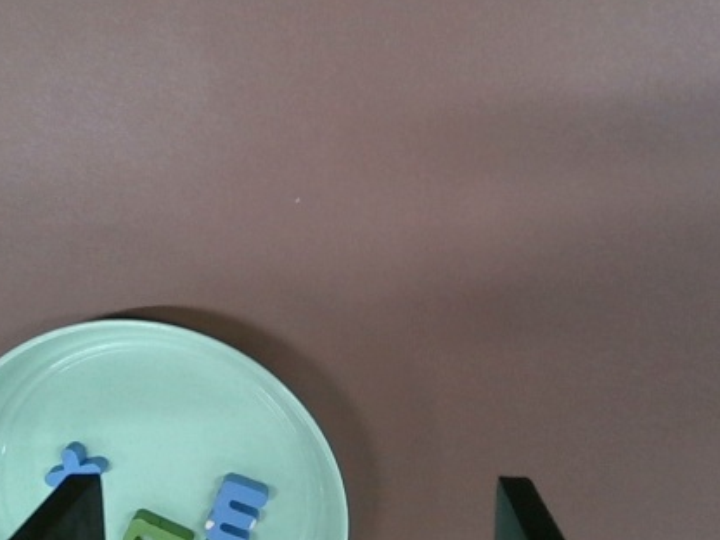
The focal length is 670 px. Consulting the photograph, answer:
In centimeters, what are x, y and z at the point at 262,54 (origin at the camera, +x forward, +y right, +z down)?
(29.6, -4.4, -9.6)

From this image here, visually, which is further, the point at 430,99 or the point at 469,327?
the point at 469,327

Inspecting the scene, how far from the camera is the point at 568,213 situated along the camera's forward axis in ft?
1.026

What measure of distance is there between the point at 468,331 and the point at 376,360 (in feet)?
0.152

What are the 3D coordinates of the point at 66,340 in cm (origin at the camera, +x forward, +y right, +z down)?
(30.3, -13.5, 3.2)

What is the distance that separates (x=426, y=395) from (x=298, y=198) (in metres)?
0.115

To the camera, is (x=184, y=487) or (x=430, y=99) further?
(x=184, y=487)

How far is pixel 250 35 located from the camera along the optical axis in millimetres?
295

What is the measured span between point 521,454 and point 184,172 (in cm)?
21.5

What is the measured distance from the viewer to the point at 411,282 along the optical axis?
32.0cm

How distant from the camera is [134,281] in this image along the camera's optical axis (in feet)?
1.048

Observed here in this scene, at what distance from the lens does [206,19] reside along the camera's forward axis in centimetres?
29.3

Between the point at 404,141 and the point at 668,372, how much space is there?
0.563 feet

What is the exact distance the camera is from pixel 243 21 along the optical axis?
293 mm

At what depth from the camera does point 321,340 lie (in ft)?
1.069

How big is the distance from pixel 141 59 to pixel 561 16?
0.615 ft

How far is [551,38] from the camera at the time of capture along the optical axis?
29.5cm

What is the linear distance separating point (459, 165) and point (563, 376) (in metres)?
0.116

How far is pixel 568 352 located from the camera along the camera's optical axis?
1.075 ft

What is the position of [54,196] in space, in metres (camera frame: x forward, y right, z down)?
(0.310, -0.144, -0.035)
